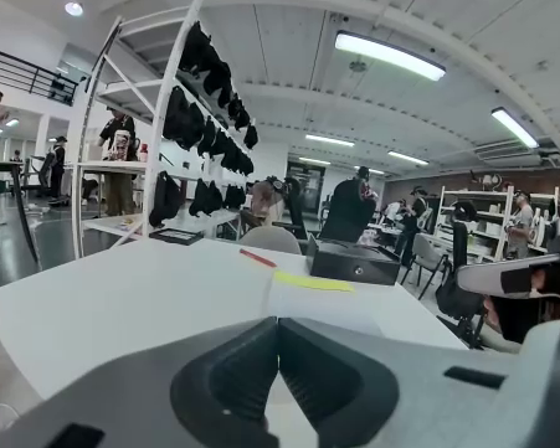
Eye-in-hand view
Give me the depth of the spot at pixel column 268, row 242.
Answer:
34.3in.
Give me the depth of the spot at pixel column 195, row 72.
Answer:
33.0in.
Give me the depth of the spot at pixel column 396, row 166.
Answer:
174.5in.
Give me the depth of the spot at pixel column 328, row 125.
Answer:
164.9in.
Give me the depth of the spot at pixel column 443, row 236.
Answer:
83.5in.
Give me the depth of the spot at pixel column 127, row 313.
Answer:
8.1in.
